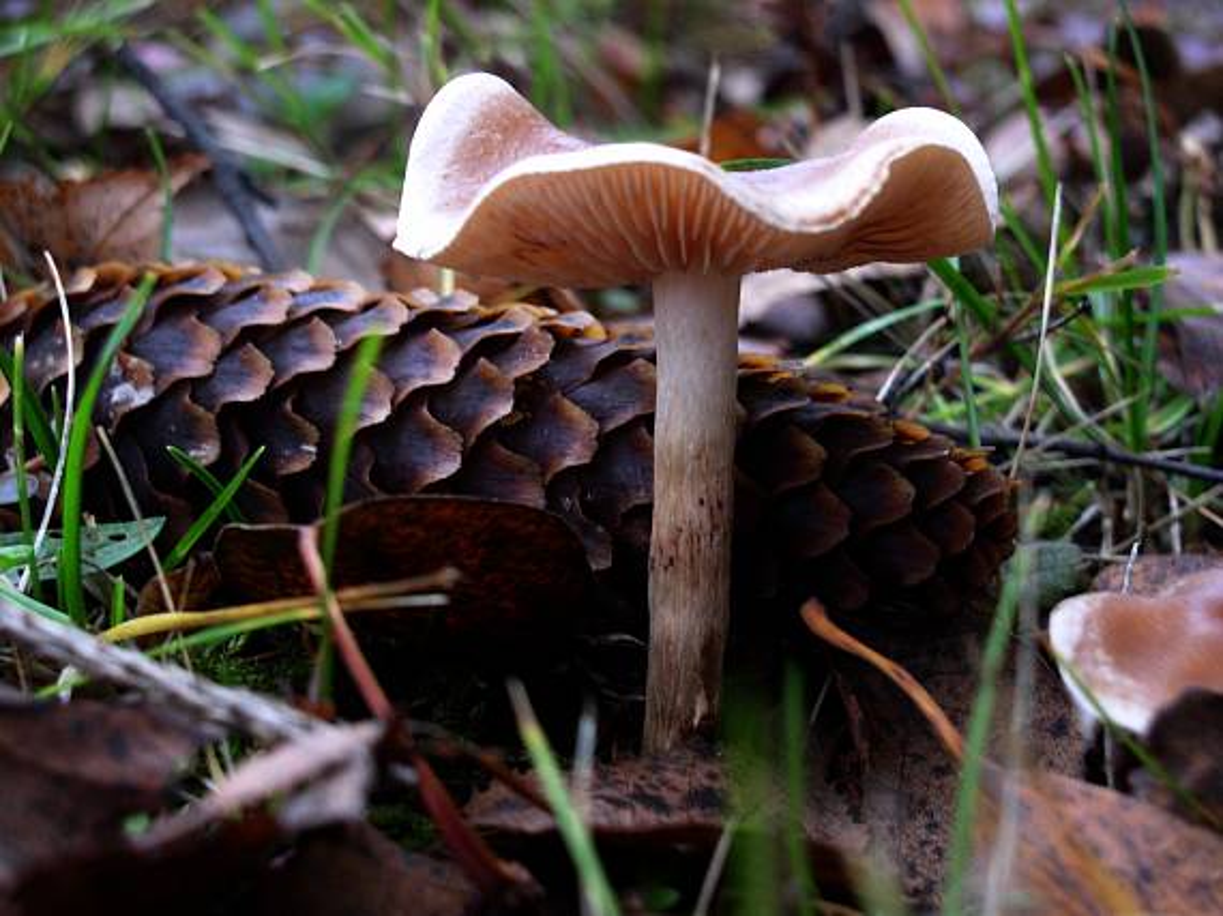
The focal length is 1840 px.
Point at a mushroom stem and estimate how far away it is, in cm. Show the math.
Location: (691, 500)
Opposite edges: (683, 736), (700, 277)
Apparent size = √((700 - 683)² + (736 - 277)²) = 459 px
True size ≈ 4.5 cm
Distance from the camera = focal length × true size / apparent size = 1840 × 4.5 / 459 = 18.0 cm
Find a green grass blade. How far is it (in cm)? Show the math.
Location: (80, 455)
Opposite edges: (71, 618), (144, 275)
Apparent size = √((144 - 71)² + (618 - 275)²) = 351 px
True size ≈ 3.2 cm
Distance from the camera = focal length × true size / apparent size = 1840 × 3.2 / 351 = 16.8 cm
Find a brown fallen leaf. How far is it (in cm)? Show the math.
Location: (661, 818)
Opposite edges: (468, 805), (855, 835)
Apparent size = √((855 - 468)² + (835 - 805)²) = 388 px
True size ≈ 3.3 cm
Distance from the camera = focal length × true size / apparent size = 1840 × 3.3 / 388 = 15.6 cm
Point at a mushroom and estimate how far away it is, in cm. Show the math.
Location: (691, 273)
Opposite edges: (653, 144), (711, 717)
Apparent size = √((711 - 653)² + (717 - 144)²) = 576 px
True size ≈ 5.5 cm
Distance from the camera = focal length × true size / apparent size = 1840 × 5.5 / 576 = 17.6 cm
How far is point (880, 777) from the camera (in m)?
0.17
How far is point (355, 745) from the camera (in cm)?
13.5
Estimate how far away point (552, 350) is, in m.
0.19
